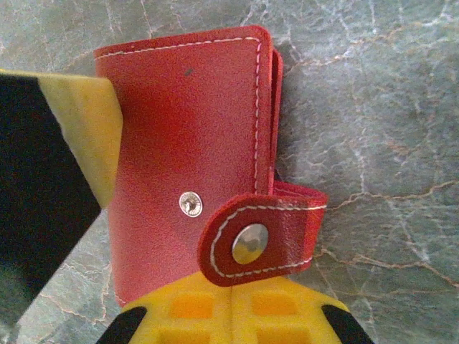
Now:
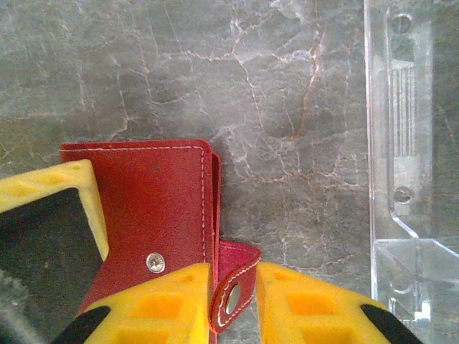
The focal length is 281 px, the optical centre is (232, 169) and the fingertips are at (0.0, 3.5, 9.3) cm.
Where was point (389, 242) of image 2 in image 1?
out of view
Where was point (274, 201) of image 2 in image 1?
[336, 90]
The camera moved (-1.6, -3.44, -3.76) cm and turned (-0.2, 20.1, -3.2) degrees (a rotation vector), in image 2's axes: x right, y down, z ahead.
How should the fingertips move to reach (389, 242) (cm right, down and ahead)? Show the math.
Same point in image 1: out of view, so can't triangulate
Depth by eye ~ 11.2 cm
Right of the camera = (x - centre x) * depth / focal length = (389 - 232) * 11.2 / 281 = 6.3 cm
Down from the camera = (y - centre y) * depth / focal length = (242 - 169) * 11.2 / 281 = 2.9 cm
From the fingertips = (right, down, depth) - fingertips = (6.3, 2.9, 11.2) - (0.0, 3.5, 9.3) = (6.3, -0.6, 1.9) cm
Between the fingers? no
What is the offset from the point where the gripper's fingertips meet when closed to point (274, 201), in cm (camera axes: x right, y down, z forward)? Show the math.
Same point in image 1: (336, 90)
Lens distortion: small
Corrected for the turn = (336, 90) rotated by (0.2, -20.1, 3.2) degrees = (237, 97)
Disparity in y = 97 - 201 = -104 px
Pixels from centre = 97 - 169 = -72 px
Depth = (focal length * move down - pixels from centre * move ahead) / disparity = (281 * (-3.44) - (-72) * (-3.76)) / (-104) = (-966.64 - 270.72) / (-104) = -1237.36 / (-104) = 11.9 cm
Right of the camera = (x - centre x) * depth / focal length = (274 - 232) * 11.9 / 281 = 1.8 cm
Down from the camera = (y - centre y) * depth / focal length = (201 - 169) * 11.9 / 281 = 1.4 cm
From the fingertips = (right, down, depth) - fingertips = (1.8, 1.4, 11.9) - (0.0, 3.5, 9.3) = (1.8, -2.1, 2.6) cm
Between the fingers? no
